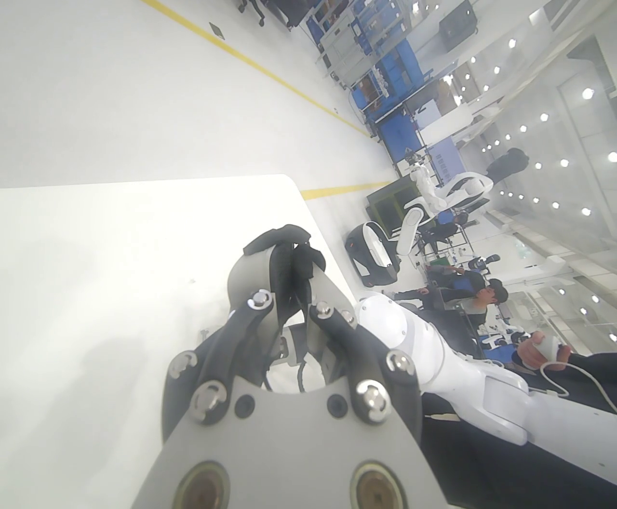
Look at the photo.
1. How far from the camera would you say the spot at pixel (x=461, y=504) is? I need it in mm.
~673 millimetres.
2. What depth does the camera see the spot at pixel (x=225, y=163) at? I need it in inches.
~58.0 inches.
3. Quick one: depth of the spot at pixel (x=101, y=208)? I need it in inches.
~11.9 inches.
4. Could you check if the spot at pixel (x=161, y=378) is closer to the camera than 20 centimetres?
No.
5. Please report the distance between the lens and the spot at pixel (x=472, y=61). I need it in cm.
~518.1 centimetres.
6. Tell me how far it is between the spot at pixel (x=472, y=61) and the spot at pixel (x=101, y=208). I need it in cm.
~805.1 centimetres.
